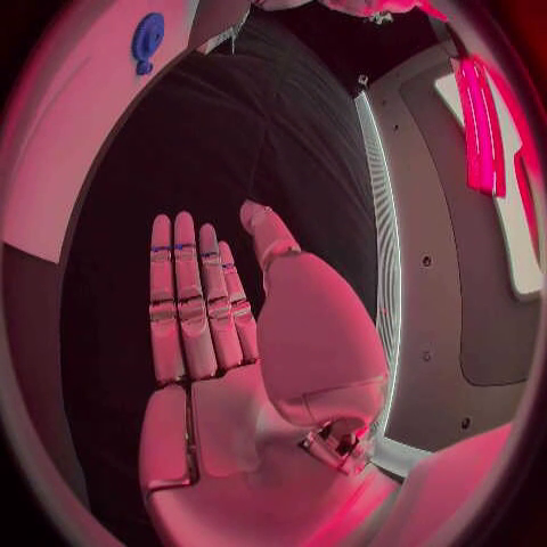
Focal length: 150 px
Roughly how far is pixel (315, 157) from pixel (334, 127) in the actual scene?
60 cm.
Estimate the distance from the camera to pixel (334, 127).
113 cm.
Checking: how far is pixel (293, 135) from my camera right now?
83 cm.
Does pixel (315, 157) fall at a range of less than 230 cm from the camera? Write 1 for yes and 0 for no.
1
